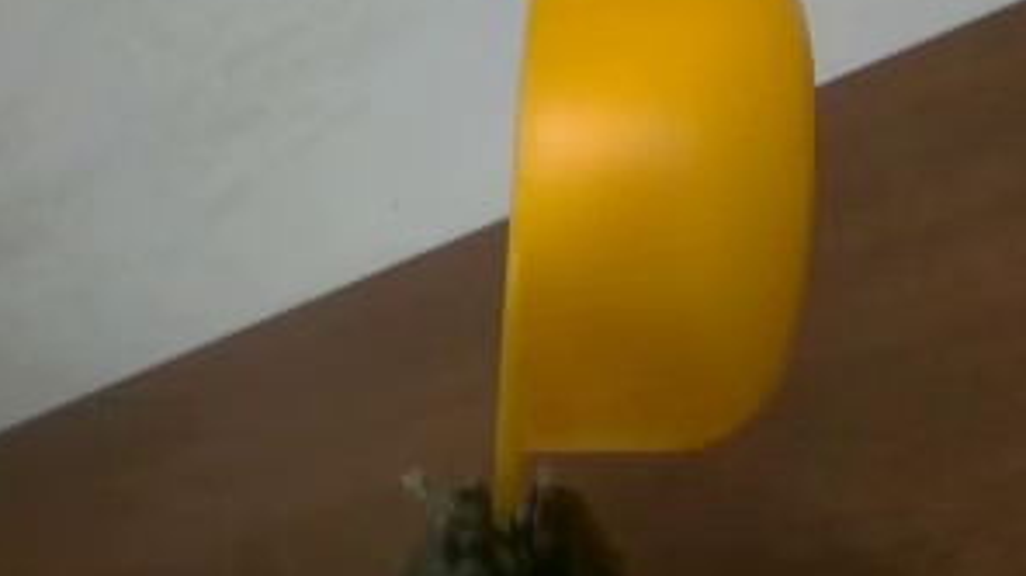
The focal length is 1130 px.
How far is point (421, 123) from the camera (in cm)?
55.2
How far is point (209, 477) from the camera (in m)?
0.578
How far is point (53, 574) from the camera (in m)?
0.603
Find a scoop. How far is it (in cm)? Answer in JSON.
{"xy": [663, 144], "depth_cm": 9.2}
